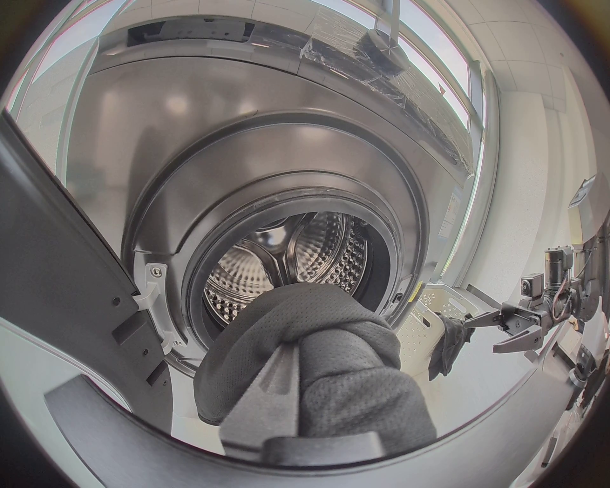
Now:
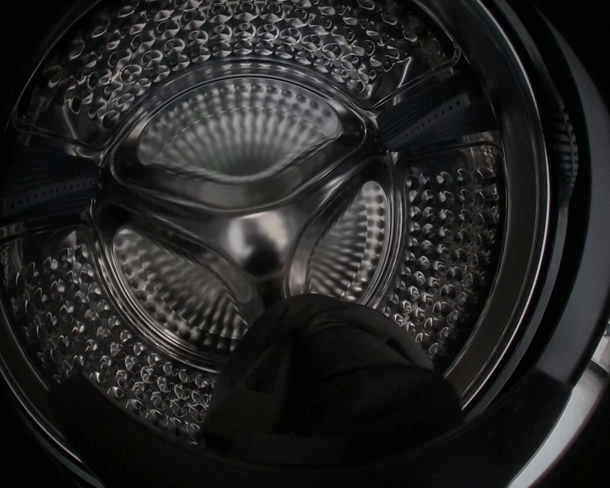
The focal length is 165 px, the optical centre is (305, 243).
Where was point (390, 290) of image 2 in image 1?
[340, 257]
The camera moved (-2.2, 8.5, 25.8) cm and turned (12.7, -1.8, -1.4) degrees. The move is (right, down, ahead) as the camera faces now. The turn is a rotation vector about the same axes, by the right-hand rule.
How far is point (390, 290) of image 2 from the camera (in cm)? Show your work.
In image 1: (340, 257)
Lens distortion: too large to triangulate
Depth ≈ 28.6 cm
